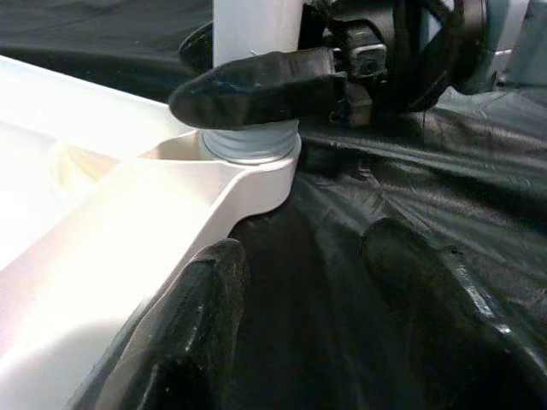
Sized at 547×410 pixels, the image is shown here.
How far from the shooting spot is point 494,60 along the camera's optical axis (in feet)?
0.432

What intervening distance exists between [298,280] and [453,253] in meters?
0.097

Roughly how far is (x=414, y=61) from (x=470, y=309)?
0.349 feet

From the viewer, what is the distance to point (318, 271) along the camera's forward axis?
16.6 centimetres

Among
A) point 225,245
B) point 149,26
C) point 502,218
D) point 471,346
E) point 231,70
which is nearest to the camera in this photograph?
point 471,346

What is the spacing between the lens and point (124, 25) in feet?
1.110

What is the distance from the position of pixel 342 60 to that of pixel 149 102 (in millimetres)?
108

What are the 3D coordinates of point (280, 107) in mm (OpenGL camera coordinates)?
(1, 36, -131)

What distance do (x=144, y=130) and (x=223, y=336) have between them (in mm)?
148

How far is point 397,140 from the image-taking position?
9.02 inches

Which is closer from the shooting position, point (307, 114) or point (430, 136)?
point (307, 114)

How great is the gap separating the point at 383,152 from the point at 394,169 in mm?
15

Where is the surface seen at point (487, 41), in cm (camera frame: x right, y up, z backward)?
(7.9, 6.1, -12.9)

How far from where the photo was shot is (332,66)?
12.7 centimetres

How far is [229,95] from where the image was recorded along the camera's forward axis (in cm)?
12.7

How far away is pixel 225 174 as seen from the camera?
163mm

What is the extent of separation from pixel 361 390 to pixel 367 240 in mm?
64

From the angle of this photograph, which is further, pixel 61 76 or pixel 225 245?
pixel 61 76

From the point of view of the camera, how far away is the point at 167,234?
0.521ft

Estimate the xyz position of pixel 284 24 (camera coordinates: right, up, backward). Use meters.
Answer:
(0.003, 0.067, -0.129)

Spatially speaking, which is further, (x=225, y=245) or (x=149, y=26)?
(x=149, y=26)

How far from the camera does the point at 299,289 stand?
15.8cm

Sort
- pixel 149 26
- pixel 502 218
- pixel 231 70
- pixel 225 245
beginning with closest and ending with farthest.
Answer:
pixel 225 245 → pixel 231 70 → pixel 502 218 → pixel 149 26
